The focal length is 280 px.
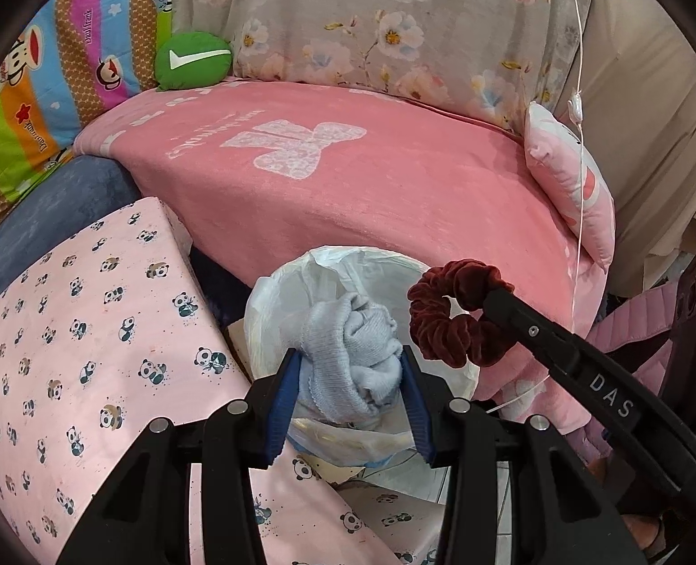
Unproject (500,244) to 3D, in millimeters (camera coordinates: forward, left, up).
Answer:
(360, -223, 56)

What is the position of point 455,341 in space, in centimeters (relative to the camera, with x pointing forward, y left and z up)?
(14.9, -6.2, -3.4)

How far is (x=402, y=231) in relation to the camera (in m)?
0.348

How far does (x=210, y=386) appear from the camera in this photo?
0.227 m

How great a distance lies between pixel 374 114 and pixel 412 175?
0.314 metres

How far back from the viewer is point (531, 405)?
0.388 meters

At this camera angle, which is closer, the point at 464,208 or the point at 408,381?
the point at 408,381

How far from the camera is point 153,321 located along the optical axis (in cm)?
25.6

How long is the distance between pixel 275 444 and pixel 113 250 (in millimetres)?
425

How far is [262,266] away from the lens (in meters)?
0.465

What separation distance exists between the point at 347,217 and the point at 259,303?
16.4 cm

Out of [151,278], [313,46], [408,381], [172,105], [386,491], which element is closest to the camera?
[408,381]

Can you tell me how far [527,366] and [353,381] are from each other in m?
0.382

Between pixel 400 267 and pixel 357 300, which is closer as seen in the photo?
pixel 357 300

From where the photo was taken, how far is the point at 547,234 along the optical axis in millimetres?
404

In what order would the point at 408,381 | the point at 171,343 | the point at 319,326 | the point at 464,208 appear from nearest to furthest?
the point at 408,381 < the point at 319,326 < the point at 171,343 < the point at 464,208

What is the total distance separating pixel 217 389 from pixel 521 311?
25.1 cm

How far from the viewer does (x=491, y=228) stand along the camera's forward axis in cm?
37.8

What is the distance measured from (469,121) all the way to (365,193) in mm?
614

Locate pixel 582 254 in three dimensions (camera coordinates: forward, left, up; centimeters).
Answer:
(51.7, -59.8, 7.4)

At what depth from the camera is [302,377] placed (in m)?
0.118

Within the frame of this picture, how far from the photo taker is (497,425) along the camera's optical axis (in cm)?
6.6

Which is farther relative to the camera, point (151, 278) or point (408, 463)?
point (408, 463)
